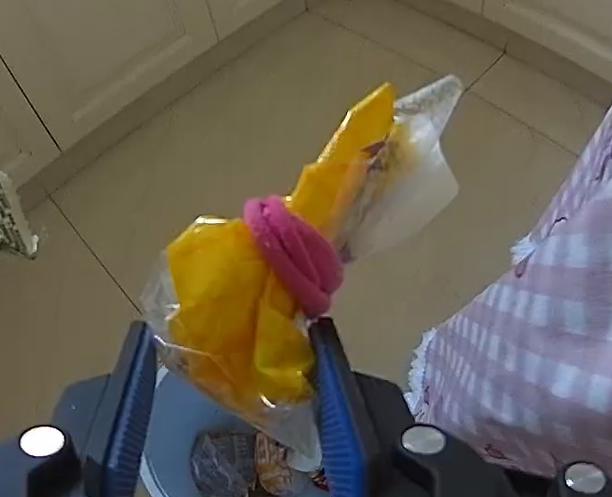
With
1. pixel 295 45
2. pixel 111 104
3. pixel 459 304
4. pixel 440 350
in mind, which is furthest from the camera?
pixel 295 45

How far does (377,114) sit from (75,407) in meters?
0.092

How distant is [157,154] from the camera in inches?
44.02

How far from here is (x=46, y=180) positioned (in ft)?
3.493

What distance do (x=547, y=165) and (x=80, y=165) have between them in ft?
3.174

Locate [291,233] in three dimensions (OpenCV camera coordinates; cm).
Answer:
(-0.3, -0.3, 11.5)

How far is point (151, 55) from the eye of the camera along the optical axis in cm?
106.6

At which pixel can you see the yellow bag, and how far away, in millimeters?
(249, 307), 114 millimeters

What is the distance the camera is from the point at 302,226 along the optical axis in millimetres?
116

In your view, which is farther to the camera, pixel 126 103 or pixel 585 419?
pixel 126 103

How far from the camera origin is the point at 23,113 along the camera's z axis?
922mm

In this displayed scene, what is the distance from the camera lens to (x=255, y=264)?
0.114m

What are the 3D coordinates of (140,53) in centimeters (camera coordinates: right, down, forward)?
(-33.4, -40.0, 103.9)

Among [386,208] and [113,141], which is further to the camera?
[113,141]

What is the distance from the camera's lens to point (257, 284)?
0.114 metres

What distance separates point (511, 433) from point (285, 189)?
827 mm

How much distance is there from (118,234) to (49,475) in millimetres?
1008

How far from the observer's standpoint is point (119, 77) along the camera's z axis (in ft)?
3.410
